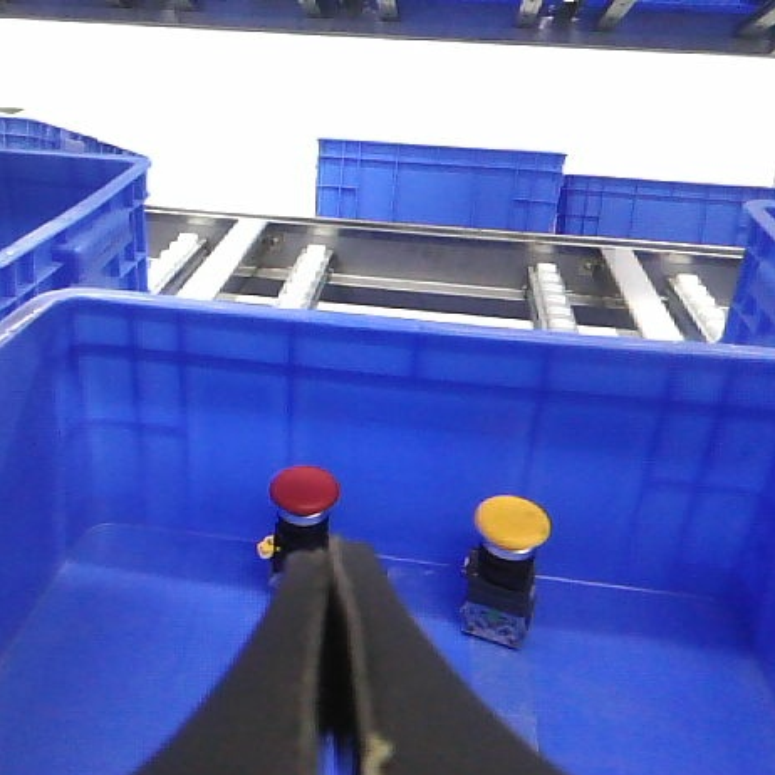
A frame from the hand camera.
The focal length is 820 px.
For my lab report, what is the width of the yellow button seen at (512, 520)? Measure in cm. ~3.7 cm.
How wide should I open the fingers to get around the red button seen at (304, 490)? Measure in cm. ~3.6 cm.
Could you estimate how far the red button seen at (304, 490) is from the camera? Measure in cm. ~43.5 cm.
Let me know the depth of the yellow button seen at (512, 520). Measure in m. ~0.417 m.
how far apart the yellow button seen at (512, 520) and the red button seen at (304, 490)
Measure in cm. ~10.8 cm.
